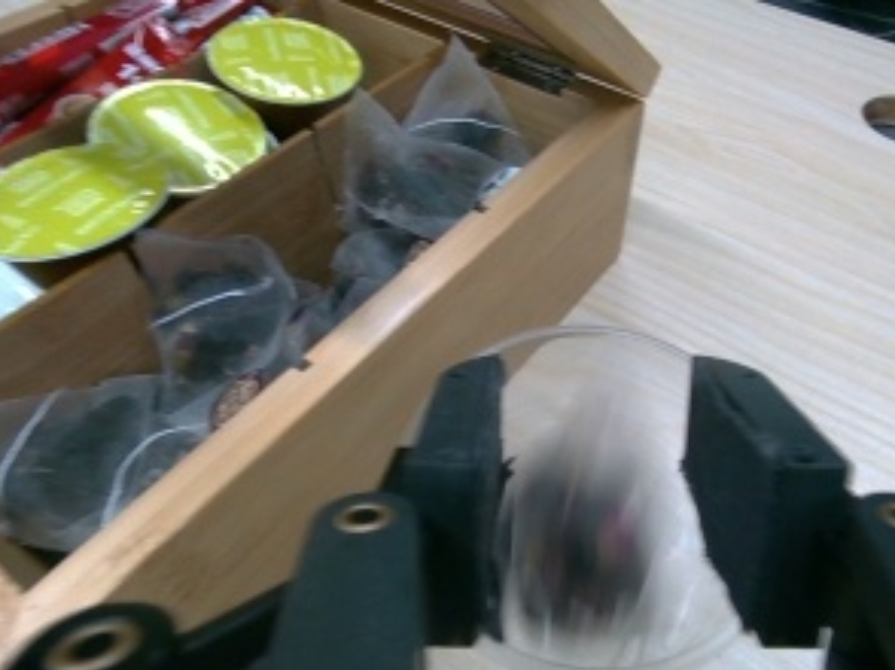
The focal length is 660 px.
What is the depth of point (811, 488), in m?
0.073
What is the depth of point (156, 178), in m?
0.190
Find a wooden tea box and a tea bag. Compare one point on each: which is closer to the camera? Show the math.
Wooden tea box: pixel (199, 543), depth ≈ 13.9 cm
Tea bag: pixel (461, 114), depth ≈ 22.9 cm
Compare the depths: 13.9 < 22.9
Answer: wooden tea box
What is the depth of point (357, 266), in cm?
22.1
